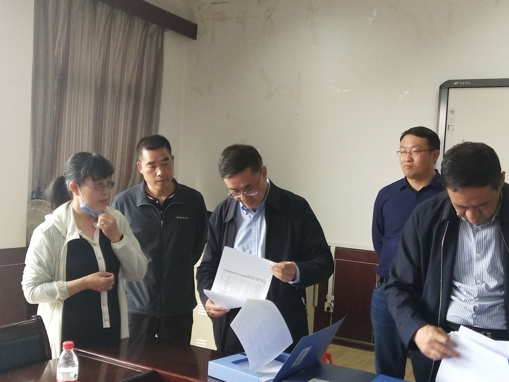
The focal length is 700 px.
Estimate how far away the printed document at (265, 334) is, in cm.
238.0
